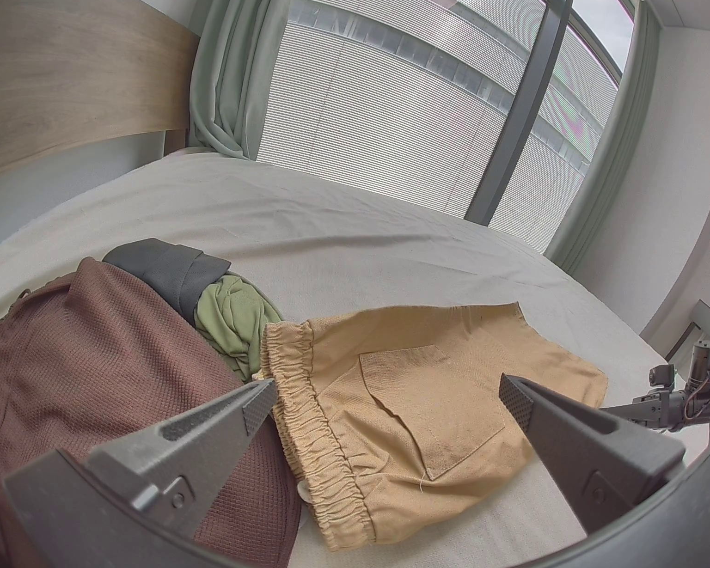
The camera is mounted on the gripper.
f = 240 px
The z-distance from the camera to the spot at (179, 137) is 75.0 cm.
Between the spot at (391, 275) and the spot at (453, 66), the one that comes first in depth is the spot at (391, 275).
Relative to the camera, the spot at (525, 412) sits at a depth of 6.7 cm.
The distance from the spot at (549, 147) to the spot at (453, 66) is 80.3 cm.
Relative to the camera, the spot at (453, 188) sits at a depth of 127.6 cm.
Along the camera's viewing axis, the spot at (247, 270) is 33.2 cm out.
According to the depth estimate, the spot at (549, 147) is 105.3 cm from the camera.
